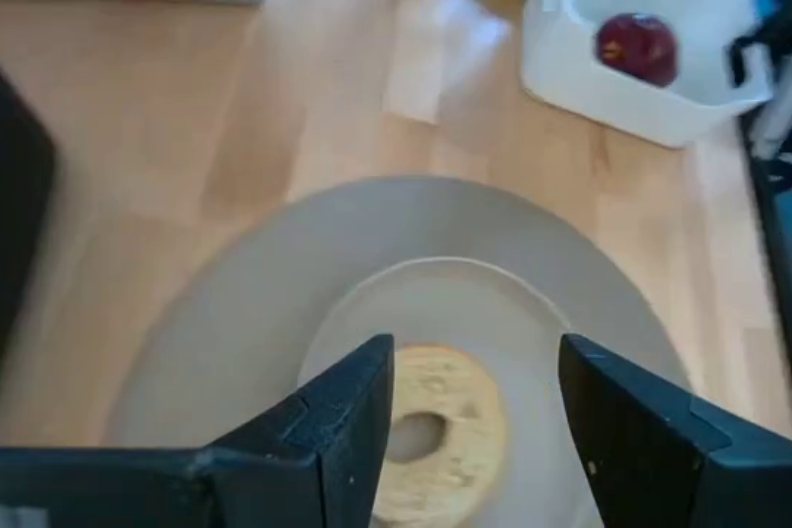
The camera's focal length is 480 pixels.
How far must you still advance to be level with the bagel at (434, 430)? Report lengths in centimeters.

~12.9 centimeters

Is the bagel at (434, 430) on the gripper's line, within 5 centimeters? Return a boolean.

false

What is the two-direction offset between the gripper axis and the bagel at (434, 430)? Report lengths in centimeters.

left: 0.8 centimeters and down: 12.5 centimeters

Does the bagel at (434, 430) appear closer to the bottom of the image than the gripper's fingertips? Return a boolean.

true

